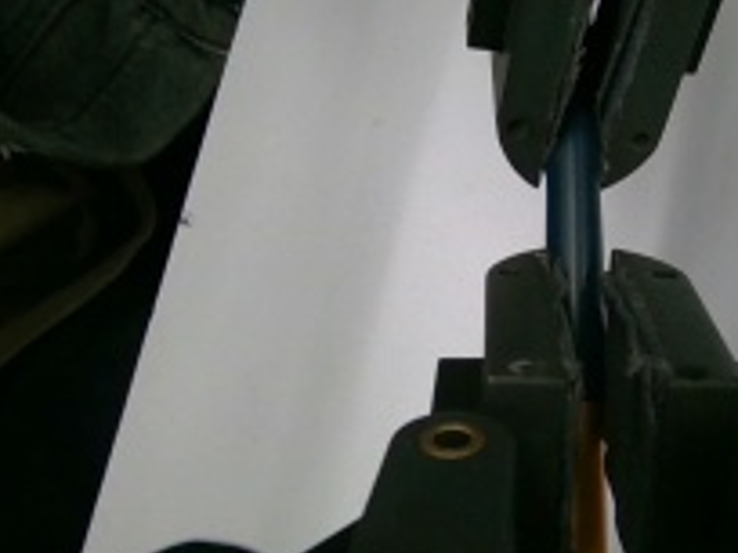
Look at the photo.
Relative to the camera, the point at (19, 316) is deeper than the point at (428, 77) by 0.11 m.
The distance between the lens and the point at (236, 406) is 0.21 m.
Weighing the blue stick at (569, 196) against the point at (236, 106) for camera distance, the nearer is the blue stick at (569, 196).
